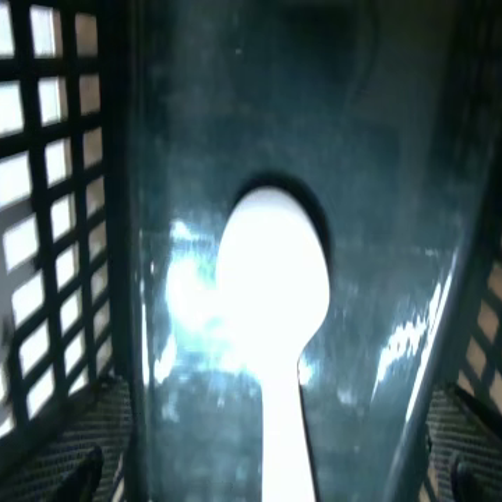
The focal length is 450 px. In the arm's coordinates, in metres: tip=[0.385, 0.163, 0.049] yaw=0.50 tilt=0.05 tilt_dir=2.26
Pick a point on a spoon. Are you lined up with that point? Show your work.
Spoon: at (272, 279)
Going straight down, the gripper lands at: (277, 315)
Error right in the image ≈ -0.001 m
Error up in the image ≈ 0.012 m
Image right, in the arm's axes = (cos(yaw), sin(yaw)) = (cos(0.50), sin(0.50)) = (0.878, 0.479)
Image up, in the arm's axes = (-sin(yaw), cos(yaw)) = (-0.479, 0.878)
Move = error right · image right + error up · image up = -0.001 · (0.878, 0.479) + 0.012 · (-0.479, 0.878) = (-0.007, 0.010) m
Target = tip + move = (0.385, 0.163) + (-0.007, 0.010) = (0.378, 0.173) m
Distance to move = √((-0.007)² + 0.010²) = 0.012 m
Lined up (within 0.02 m)? 0.012 < 0.02, so yes
